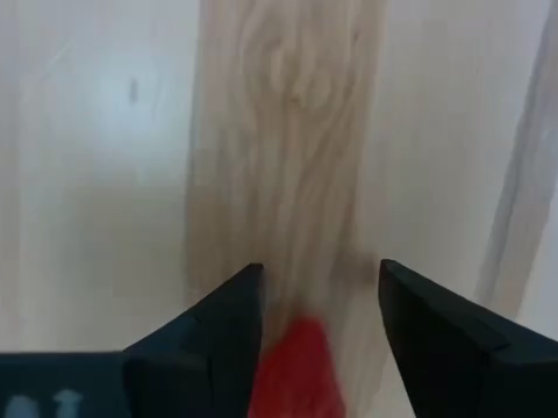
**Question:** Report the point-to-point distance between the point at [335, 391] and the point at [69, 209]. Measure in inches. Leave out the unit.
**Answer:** 3.7

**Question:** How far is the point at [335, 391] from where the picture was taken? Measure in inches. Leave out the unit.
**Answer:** 4.6

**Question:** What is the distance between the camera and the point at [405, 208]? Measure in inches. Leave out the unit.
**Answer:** 4.2

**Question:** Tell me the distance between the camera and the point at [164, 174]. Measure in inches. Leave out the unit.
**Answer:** 3.9

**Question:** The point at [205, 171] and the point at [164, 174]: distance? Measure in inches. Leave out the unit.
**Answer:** 0.4

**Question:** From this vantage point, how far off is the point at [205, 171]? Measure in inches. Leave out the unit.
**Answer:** 3.9

